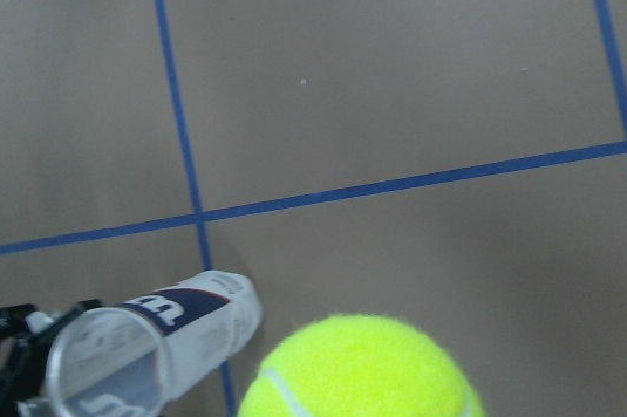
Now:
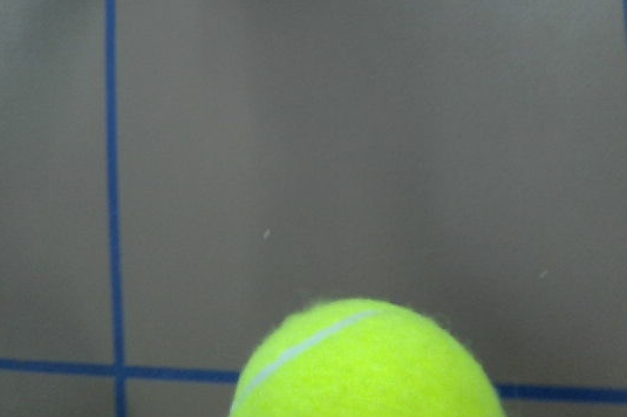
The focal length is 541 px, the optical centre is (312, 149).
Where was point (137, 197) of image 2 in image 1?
[192, 72]
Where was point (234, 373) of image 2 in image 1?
[293, 195]
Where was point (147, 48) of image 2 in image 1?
out of view
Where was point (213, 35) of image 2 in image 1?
out of view
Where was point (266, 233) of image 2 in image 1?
[304, 81]
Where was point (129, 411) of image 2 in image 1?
[209, 243]
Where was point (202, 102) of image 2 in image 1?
out of view
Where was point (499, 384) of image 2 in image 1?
[502, 161]
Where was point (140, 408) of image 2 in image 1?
[218, 238]
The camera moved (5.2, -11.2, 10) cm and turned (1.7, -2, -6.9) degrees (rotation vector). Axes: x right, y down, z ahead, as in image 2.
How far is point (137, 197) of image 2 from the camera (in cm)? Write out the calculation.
In image 1: (192, 72)
Lens distortion: small
Corrected for the turn = (192, 72) rotated by (-1.7, 2, 6.9) degrees = (221, 76)
Disparity in y = 76 - 197 = -121 px
Pixels from centre = 76 - 149 = -73 px
Depth = (focal length × move down - pixels from centre × move ahead) / disparity = (541 × (-11.2) - (-73) × 10) / (-121) = (-6059.2 - (-730)) / (-121) = -5329.2 / (-121) = 44.0 cm
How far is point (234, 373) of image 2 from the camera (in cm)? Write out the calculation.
In image 1: (293, 195)
Lens distortion: small
Corrected for the turn = (293, 195) rotated by (-1.7, 2, 6.9) degrees = (305, 210)
Disparity in y = 210 - 373 = -163 px
Pixels from centre = 210 - 149 = 61 px
Depth = (focal length × move down - pixels from centre × move ahead) / disparity = (541 × (-11.2) - 61 × 10) / (-163) = (-6059.2 - 610) / (-163) = -6669.2 / (-163) = 40.9 cm
